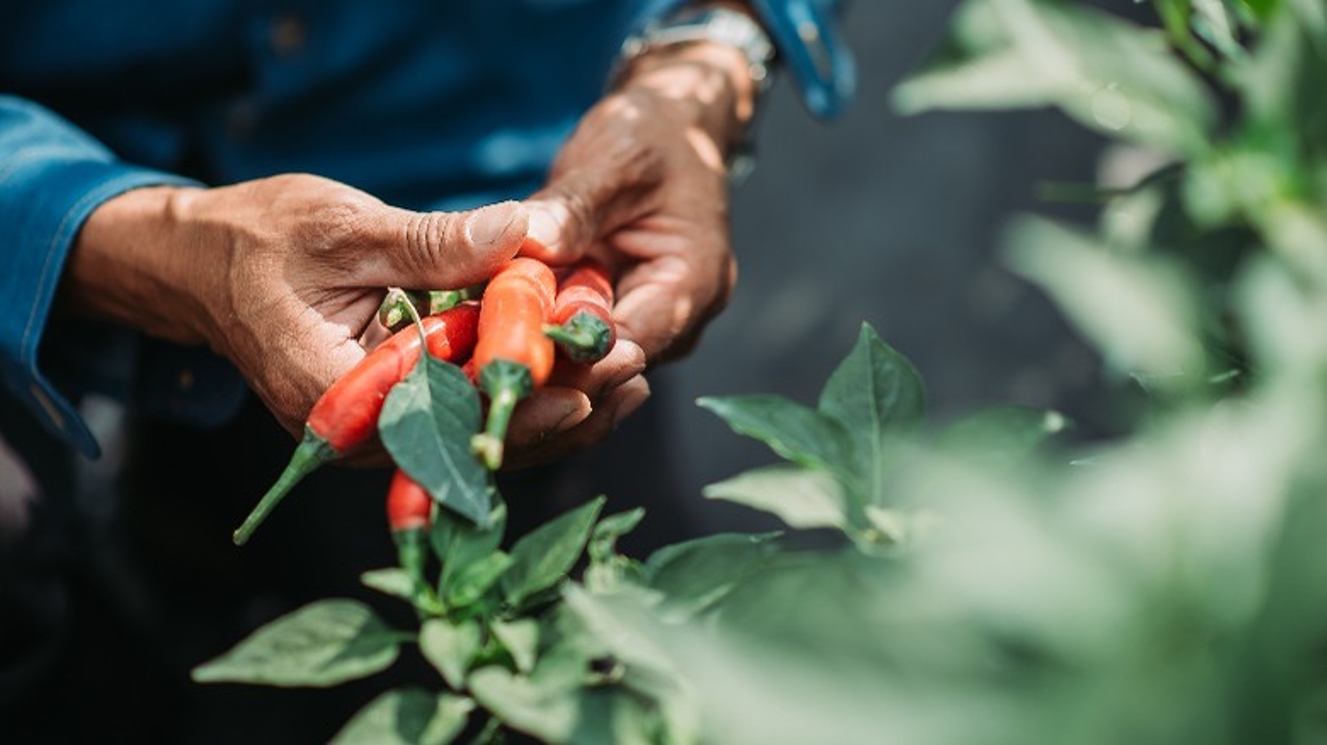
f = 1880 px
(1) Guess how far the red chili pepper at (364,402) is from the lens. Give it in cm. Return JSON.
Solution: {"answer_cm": 52.7}
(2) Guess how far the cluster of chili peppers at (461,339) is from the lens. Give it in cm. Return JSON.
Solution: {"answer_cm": 56.3}
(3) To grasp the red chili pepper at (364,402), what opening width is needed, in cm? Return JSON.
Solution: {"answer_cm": 1.8}
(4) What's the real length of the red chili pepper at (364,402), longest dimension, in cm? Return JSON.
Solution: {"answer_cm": 9.4}
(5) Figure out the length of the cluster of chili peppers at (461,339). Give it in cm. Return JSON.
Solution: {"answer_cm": 13.0}
